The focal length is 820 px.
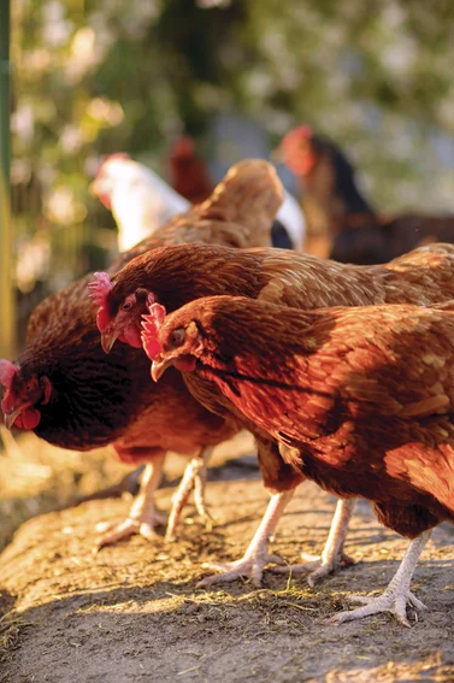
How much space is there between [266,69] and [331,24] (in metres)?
0.77

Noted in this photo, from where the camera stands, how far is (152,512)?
10.8 ft

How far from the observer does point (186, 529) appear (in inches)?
128

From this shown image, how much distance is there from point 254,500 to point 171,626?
1206 mm

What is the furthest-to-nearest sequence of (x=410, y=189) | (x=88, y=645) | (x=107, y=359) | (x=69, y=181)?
(x=410, y=189), (x=69, y=181), (x=107, y=359), (x=88, y=645)

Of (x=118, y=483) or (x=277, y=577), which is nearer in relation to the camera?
(x=277, y=577)

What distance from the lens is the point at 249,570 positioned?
2.68 meters

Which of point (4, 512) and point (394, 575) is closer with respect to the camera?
point (394, 575)

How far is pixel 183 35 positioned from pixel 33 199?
2.44m

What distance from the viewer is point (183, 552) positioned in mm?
3007

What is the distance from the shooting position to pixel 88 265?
6169 mm

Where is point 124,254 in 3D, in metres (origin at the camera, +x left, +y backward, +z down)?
(0.39, -3.16, -0.33)

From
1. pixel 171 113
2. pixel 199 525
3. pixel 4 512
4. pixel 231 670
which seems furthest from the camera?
pixel 171 113

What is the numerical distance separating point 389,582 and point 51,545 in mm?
1385

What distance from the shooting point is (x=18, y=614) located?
261 cm

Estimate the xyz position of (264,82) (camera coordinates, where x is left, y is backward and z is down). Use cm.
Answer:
(-37, -816, -257)

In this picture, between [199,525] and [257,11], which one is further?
[257,11]

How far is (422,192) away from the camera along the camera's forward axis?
1009 centimetres

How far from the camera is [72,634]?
2.39 m

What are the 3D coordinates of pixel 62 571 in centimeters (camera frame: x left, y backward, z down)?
(58, -291, 82)

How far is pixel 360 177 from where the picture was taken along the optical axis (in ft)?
31.6

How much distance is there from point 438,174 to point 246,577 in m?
8.21

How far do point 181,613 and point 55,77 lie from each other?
4627 mm
